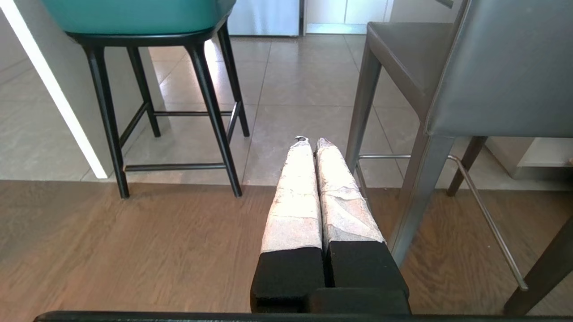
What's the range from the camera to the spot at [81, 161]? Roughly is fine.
117 cm
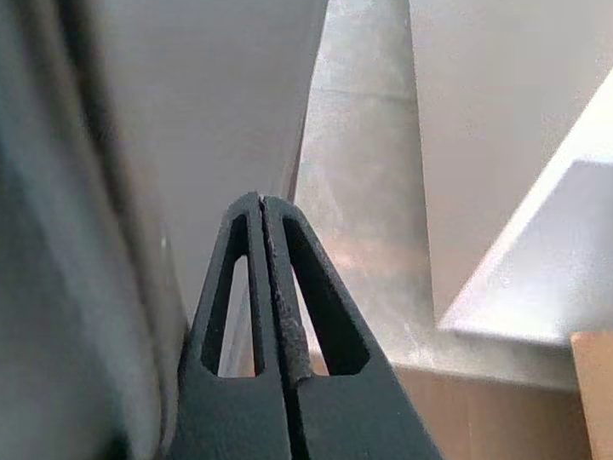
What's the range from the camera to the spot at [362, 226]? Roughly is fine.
96 cm
